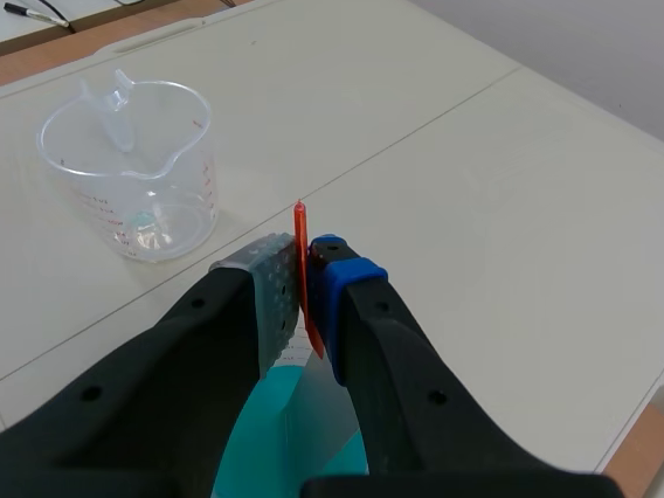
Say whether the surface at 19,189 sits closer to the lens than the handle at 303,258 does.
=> no
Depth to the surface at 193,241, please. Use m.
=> 0.316m
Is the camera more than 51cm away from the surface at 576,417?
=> no
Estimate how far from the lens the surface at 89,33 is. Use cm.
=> 84.9cm
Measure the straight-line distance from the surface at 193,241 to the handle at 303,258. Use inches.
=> 8.3in
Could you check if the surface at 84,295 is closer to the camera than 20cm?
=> no
